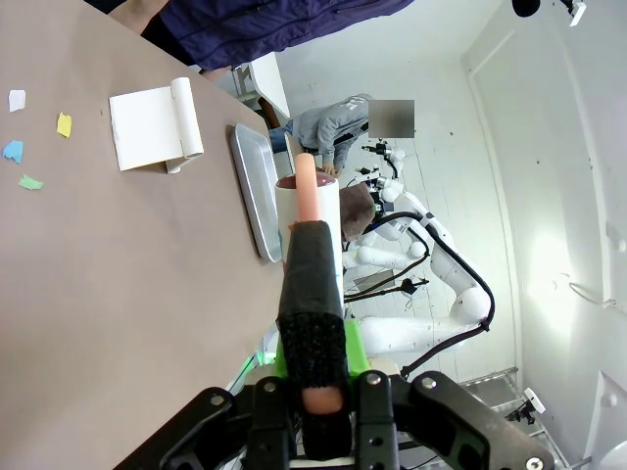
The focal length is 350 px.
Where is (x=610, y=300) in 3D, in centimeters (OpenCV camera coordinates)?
(203.4, 32.7, 187.0)

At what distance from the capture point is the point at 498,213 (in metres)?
3.677

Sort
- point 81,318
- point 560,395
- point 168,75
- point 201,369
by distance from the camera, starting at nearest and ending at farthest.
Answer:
point 81,318, point 201,369, point 168,75, point 560,395

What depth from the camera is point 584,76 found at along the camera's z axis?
1.606 metres

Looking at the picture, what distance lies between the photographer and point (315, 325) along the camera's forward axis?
0.319 ft

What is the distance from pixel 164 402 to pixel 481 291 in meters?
0.958

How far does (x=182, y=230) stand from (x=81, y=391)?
308 millimetres

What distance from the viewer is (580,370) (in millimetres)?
2341

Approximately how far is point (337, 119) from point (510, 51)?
1.745m

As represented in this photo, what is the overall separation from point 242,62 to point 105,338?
0.730m

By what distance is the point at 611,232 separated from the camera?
177.1 centimetres

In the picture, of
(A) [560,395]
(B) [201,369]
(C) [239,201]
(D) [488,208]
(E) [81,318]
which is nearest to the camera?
(E) [81,318]

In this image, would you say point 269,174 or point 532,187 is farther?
point 532,187

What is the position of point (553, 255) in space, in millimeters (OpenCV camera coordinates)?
(2065, 15, 2676)

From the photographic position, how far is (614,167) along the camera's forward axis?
160.3cm

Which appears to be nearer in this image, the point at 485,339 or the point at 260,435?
the point at 260,435

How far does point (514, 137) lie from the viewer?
2.893 meters

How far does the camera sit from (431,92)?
3627mm

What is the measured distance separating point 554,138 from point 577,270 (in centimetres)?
105.8

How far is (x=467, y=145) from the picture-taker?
364.2 centimetres

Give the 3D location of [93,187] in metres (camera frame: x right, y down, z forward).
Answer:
(-0.252, -0.073, 0.334)

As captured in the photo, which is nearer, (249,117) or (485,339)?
(249,117)

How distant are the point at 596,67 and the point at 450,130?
2230 mm
